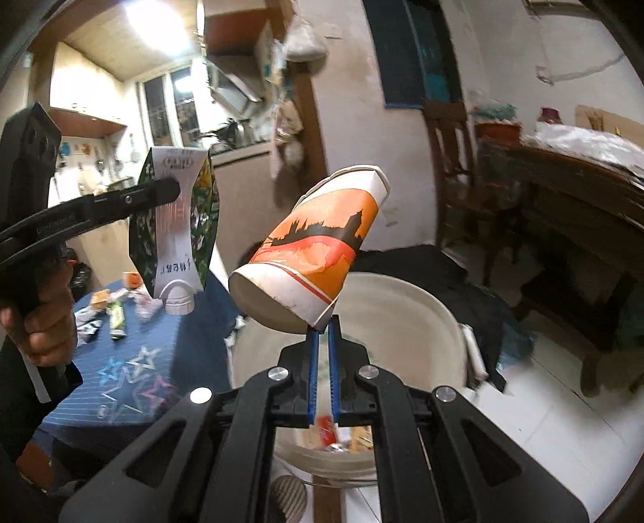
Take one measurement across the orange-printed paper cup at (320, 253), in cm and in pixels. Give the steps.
Physical size ≈ 10.0 cm
Endpoints: (258, 322), (387, 180)
Size in pixels = √((387 - 258)² + (322 - 180)²) = 192 px
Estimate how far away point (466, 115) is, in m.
1.11
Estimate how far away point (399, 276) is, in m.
1.00
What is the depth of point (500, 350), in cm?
64.0
